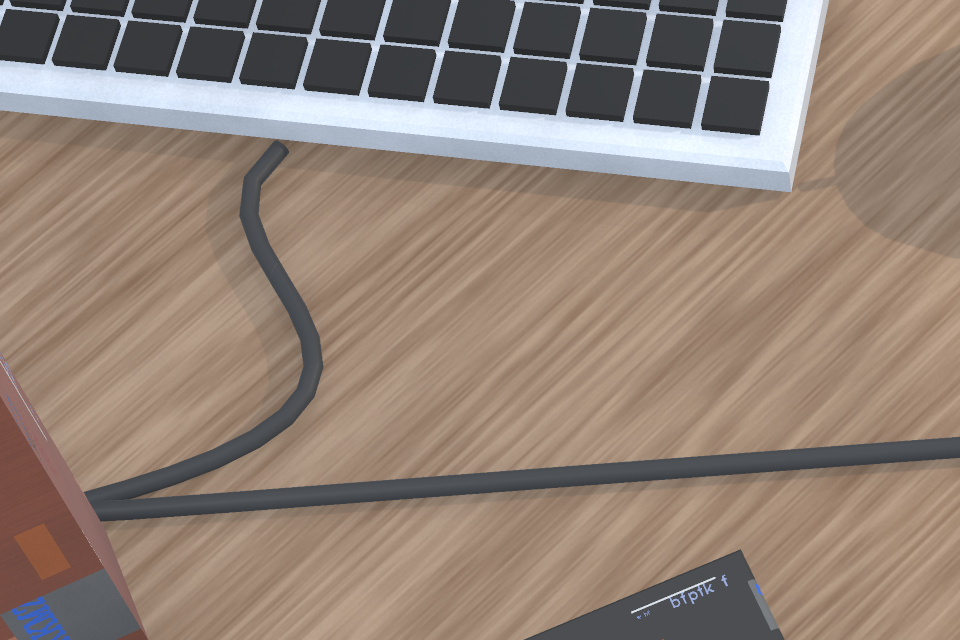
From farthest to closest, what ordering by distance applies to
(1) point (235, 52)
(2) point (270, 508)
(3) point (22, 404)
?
(1) point (235, 52)
(2) point (270, 508)
(3) point (22, 404)

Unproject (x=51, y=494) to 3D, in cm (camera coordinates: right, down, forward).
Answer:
(-10.1, 4.1, 69.1)

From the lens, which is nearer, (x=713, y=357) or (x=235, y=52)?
(x=713, y=357)

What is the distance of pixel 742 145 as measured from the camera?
0.799 metres

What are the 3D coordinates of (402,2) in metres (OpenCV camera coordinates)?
(-0.022, -0.090, 0.837)

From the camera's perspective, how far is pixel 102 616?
29.35 inches

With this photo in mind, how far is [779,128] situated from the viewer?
80.0 cm

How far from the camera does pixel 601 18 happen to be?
0.824m

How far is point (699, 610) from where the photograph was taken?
70.8cm

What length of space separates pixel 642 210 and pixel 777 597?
123 millimetres

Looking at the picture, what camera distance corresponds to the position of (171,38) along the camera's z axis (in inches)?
33.20

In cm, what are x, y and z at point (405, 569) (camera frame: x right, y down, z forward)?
(-1.9, 6.5, 76.6)

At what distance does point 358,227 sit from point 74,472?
0.104 m

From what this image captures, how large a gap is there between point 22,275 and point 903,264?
0.246m

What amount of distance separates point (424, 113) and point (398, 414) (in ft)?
0.291

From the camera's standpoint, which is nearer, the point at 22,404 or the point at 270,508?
the point at 22,404

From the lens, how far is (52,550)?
27.99 inches

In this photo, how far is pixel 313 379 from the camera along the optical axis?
79.3cm

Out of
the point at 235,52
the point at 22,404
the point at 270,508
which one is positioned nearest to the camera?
the point at 22,404

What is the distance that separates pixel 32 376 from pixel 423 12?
150 mm

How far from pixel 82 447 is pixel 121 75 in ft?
0.373

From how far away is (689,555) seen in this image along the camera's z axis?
0.756m

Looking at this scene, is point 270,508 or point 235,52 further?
point 235,52
